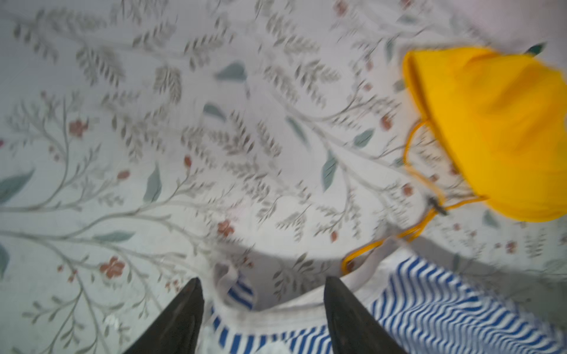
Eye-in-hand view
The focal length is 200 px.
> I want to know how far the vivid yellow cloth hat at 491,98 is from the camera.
Approximately 22.3 centimeters
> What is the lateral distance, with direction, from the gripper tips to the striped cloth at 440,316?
Right: 18.4 centimeters
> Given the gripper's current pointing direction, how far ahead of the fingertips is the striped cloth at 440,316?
Approximately 6.1 centimeters
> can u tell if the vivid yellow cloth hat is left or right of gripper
Right
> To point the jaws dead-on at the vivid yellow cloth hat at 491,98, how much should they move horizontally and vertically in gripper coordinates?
Right: 25.5 centimeters, up: 6.0 centimeters
